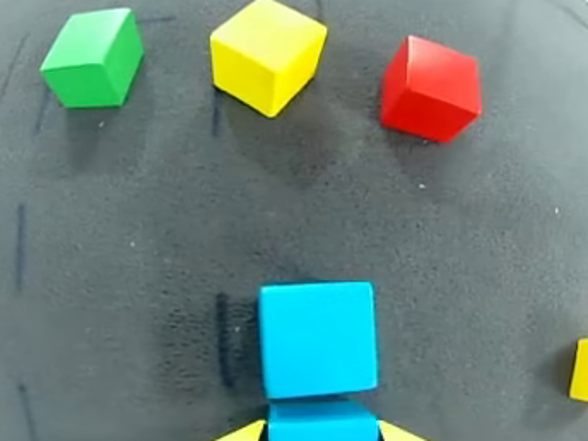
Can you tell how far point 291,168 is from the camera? 13.4 cm
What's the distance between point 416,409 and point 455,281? 5.2 cm
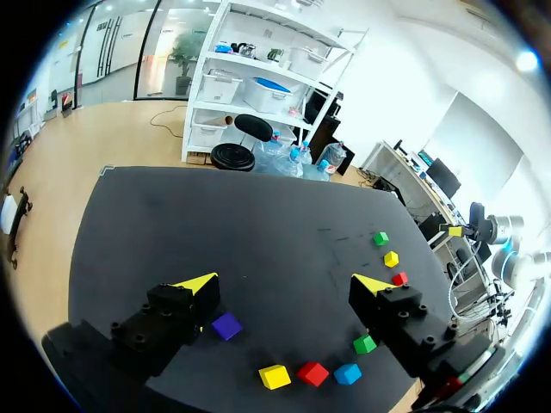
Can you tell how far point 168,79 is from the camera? 196.6 cm
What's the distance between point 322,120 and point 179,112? 196.2 cm
